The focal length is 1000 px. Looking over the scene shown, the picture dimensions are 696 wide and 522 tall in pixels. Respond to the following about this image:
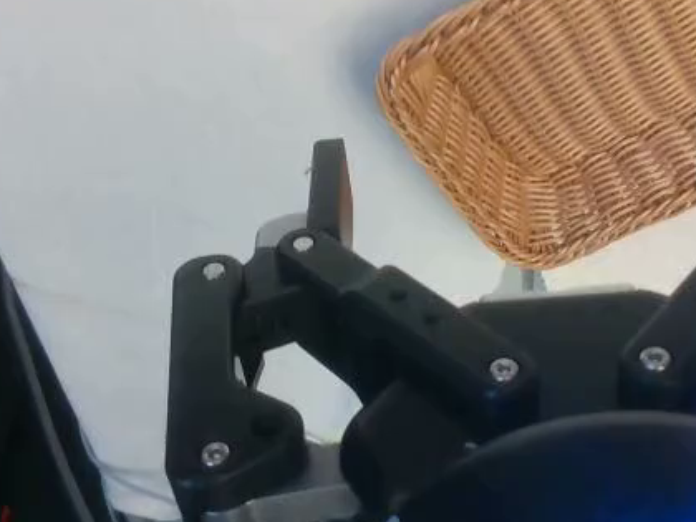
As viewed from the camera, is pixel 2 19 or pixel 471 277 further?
pixel 471 277

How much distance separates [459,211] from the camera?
605 millimetres

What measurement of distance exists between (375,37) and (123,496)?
549mm

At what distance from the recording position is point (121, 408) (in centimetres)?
86.5

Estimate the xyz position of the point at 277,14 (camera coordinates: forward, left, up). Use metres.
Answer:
(0.596, 0.041, 0.144)

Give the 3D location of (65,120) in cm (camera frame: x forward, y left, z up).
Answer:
(65.7, 17.9, 8.9)

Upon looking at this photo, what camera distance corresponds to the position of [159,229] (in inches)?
28.30

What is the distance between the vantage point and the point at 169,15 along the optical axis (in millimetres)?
601

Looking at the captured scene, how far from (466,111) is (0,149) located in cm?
30.4

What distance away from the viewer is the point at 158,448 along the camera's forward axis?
90.4 centimetres

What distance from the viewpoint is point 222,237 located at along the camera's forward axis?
2.371 feet

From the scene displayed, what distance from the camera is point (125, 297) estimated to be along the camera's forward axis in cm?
76.9

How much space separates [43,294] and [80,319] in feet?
0.113

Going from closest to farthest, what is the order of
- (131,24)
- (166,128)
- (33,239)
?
1. (131,24)
2. (166,128)
3. (33,239)

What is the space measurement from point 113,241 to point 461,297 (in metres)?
0.256

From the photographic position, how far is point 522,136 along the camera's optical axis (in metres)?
0.637

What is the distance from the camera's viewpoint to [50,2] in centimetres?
59.8

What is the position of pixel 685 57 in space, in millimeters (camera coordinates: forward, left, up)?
(591, -199, 120)

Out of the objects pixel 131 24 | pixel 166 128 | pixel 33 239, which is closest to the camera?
pixel 131 24

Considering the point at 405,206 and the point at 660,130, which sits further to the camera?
the point at 405,206

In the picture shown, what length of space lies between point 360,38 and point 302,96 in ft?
0.184

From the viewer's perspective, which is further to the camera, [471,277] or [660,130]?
[471,277]

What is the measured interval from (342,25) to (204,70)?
0.091 meters
